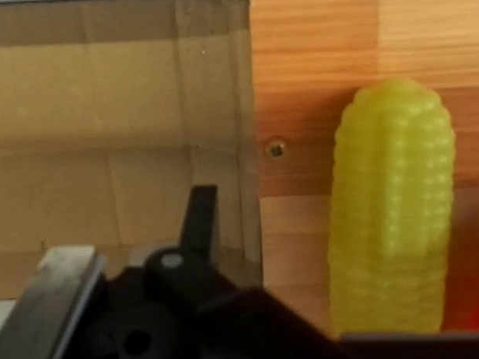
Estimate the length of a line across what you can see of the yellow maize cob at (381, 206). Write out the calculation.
Real size ≈ 3.3 cm
Edges: (329, 204), (453, 211)
Size in the image = √((453 − 329)² + (211 − 204)²) = 124 px
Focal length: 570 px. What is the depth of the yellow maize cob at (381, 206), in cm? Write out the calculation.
Depth = focal length × real size ÷ size in the image = 570 × 3.3 ÷ 124 = 15.2 cm
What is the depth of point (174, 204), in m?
0.28
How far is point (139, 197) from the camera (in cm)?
28.0
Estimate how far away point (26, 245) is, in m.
0.29
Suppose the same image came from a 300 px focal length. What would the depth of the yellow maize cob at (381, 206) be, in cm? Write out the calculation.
Depth = focal length × real size ÷ size in the image = 300 × 3.3 ÷ 124 = 8.0 cm
